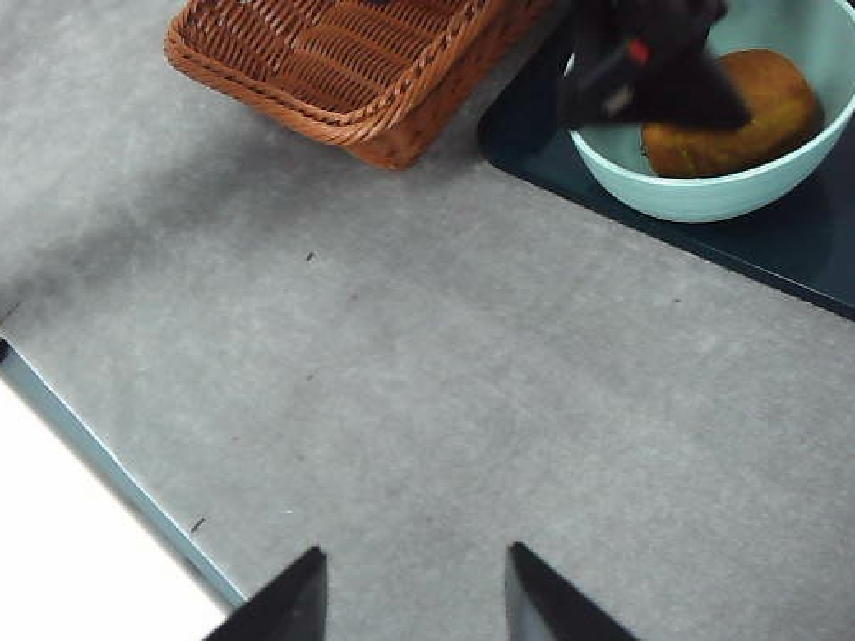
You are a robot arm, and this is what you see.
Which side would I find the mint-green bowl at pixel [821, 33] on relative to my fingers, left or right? Right!
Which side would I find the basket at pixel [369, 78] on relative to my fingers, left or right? Left!
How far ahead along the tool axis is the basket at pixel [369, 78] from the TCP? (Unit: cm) Approx. 38.5 centimetres.
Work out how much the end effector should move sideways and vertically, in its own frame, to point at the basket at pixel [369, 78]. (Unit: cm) Move 2.6 centimetres to the left and 8.7 centimetres up.
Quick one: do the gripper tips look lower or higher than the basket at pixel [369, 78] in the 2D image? The gripper tips are lower in the 2D image.
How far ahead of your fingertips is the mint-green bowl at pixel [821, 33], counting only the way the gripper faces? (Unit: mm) About 243 millimetres along the axis.
